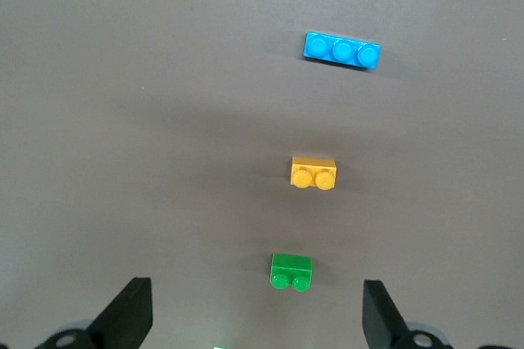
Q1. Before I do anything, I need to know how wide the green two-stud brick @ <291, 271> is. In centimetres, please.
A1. 6.5 centimetres

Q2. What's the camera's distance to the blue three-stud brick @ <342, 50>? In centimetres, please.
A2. 44.3 centimetres

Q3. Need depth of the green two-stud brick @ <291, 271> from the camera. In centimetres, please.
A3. 55.0 centimetres

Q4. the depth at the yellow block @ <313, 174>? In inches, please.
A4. 19.6 inches

